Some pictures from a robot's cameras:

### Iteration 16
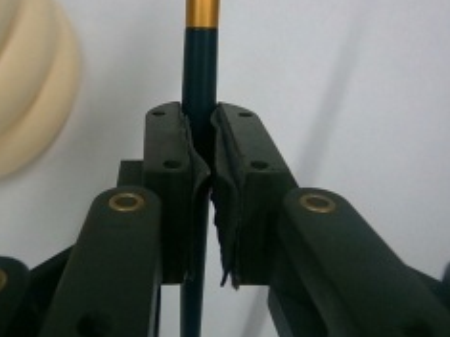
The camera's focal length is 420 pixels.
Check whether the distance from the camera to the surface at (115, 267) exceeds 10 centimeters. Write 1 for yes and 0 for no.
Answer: 0
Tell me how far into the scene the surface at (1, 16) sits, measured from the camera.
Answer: about 11.2 centimeters
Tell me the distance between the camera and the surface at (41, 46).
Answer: about 13.7 centimeters
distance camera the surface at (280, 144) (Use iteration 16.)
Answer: about 18.8 centimeters

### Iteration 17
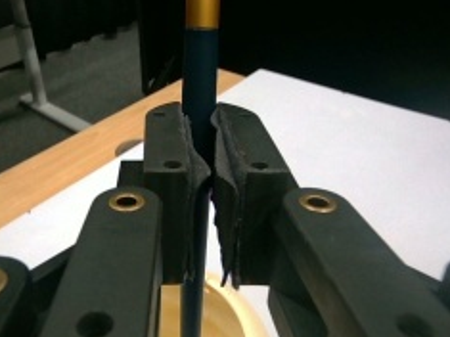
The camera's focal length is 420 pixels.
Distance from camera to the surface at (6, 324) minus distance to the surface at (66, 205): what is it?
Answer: about -31.7 centimeters
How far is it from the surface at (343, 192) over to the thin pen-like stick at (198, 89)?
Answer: about 33.0 centimeters
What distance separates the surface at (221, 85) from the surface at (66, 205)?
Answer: about 33.5 centimeters
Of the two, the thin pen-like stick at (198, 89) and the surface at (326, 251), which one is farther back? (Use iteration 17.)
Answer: the thin pen-like stick at (198, 89)
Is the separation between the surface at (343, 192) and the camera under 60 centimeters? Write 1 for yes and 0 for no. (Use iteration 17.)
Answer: 1
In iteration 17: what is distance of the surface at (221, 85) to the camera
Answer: about 62.7 centimeters
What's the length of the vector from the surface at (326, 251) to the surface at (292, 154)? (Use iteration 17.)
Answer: about 39.5 centimeters
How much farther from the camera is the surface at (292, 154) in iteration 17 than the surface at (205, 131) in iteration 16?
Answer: 34.8 centimeters
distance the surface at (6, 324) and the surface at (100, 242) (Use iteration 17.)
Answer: about 1.8 centimeters
